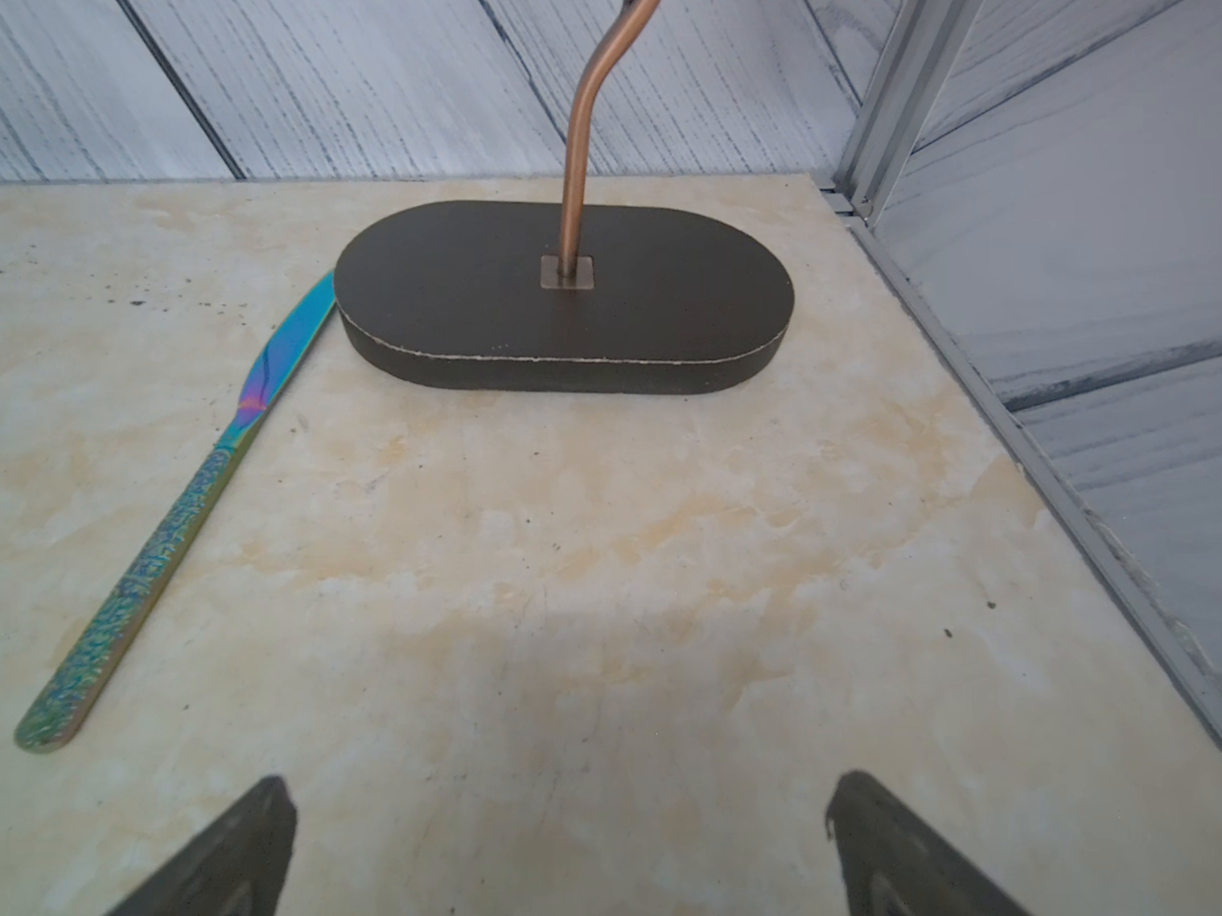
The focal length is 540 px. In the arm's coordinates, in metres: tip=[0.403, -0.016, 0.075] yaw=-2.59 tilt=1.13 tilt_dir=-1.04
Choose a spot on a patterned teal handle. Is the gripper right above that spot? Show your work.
Patterned teal handle: pixel (48, 725)
Going straight down, the gripper lands at: (559, 834)
Gap right in the image ≈ -0.143 m
Gap up in the image ≈ 0.022 m
Image right, in the arm's axes = (cos(yaw), sin(yaw)) = (cos(-2.59), sin(-2.59)) = (-0.852, -0.524)
Image up, in the arm's axes = (-sin(yaw), cos(yaw)) = (0.524, -0.852)
Move = gap right * image right + gap up * image up = -0.143 * (-0.852, -0.524) + 0.022 * (0.524, -0.852) = (0.133, 0.056) m
Target = tip + move = (0.403, -0.016) + (0.133, 0.056) = (0.536, 0.040) m
Distance to move = sqrt(0.133^2 + 0.056^2) = 0.144 m
Lined up (within 0.02 m)? 0.144 >= 0.02, so no
